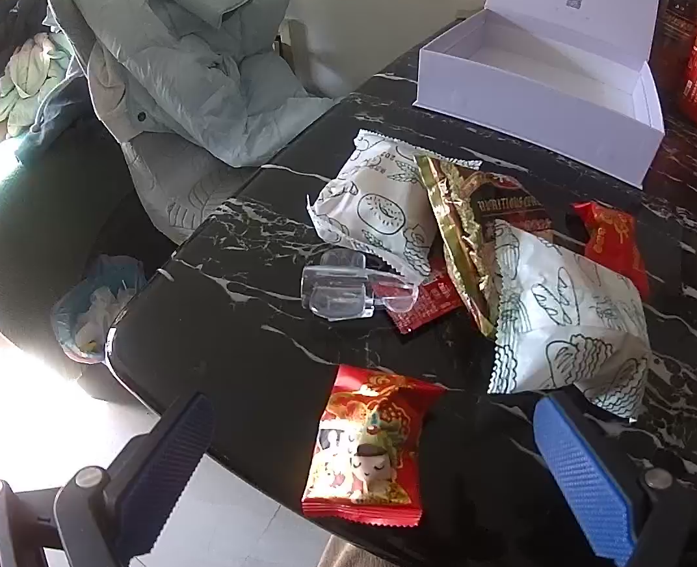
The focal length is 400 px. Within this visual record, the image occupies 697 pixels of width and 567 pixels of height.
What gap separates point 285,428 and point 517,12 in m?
0.523

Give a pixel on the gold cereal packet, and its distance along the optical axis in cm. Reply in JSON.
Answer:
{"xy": [463, 223], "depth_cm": 19.0}

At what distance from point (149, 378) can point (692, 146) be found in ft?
1.865

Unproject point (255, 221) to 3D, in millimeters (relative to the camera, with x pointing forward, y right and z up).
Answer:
(267, -64, 43)

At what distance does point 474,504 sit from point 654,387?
12.6 cm

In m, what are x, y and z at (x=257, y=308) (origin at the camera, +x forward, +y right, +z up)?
(0.225, -0.052, -0.015)

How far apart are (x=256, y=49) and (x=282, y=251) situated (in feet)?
2.532

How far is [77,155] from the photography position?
2.328 feet

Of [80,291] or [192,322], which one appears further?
[80,291]

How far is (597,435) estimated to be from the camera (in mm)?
78

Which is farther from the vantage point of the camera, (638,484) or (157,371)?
(157,371)

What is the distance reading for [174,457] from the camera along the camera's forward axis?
0.285 feet

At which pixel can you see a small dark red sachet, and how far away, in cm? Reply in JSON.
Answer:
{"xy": [427, 301], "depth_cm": 21.2}

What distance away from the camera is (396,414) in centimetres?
15.8

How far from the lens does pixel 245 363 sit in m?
0.206

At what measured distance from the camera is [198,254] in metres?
0.253

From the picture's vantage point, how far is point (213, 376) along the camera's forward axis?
20.2 centimetres

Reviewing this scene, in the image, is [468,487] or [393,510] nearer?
[393,510]

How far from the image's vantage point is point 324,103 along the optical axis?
0.766 m
